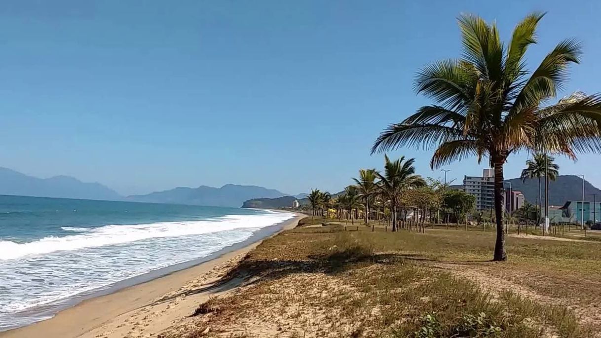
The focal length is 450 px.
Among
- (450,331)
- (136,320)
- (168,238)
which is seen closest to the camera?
(450,331)

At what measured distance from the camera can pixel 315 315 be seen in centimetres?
762

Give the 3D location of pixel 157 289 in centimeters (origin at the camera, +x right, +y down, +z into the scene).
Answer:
(-476, 402, 1509)

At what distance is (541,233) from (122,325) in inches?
1507

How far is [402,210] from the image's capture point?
50000 mm

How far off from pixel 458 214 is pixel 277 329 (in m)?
63.7

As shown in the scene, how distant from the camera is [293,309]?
8.17 m

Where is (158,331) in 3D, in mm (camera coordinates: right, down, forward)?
(-2618, 3005, 8383)

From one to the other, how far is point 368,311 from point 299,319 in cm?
113

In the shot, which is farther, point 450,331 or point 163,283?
point 163,283

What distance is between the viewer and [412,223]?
54.8 meters

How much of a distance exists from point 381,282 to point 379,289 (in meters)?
0.59

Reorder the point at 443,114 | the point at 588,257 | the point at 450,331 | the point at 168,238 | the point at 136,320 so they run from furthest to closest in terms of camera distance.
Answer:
the point at 168,238 → the point at 588,257 → the point at 443,114 → the point at 136,320 → the point at 450,331

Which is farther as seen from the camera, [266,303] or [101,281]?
[101,281]

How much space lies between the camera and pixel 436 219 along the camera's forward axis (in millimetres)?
70000

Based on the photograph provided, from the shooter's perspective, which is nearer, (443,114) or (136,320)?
(136,320)

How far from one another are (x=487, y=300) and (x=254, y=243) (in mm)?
28233

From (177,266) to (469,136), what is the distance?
14660mm

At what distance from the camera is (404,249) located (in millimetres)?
17219

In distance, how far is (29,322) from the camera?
10828mm

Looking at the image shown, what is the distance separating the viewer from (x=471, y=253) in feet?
52.9

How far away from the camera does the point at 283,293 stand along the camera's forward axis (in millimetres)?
9641

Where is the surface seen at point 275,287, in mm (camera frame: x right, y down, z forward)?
(-589, 2757, 10531)
